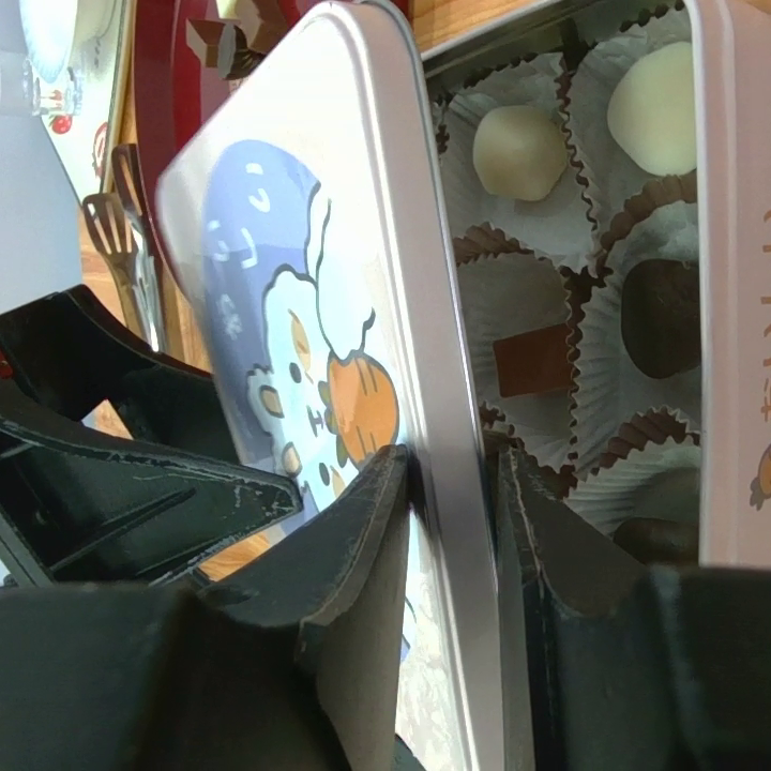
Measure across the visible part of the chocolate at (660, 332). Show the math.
Actual size ≈ 3.3 cm
Opposite edges: (658, 259), (662, 378)
Size in pixels = sqrt((662 - 658)^2 + (378 - 259)^2) = 119 px
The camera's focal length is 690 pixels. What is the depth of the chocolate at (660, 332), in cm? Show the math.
Distance from the camera = focal length * actual size / size in pixels = 690 * 3.3 / 119 = 19.1 cm
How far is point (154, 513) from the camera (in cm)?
22.6
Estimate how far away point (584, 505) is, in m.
0.213
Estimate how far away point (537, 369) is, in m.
0.232
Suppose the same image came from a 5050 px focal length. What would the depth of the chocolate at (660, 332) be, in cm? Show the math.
Distance from the camera = focal length * actual size / size in pixels = 5050 * 3.3 / 119 = 140.0 cm
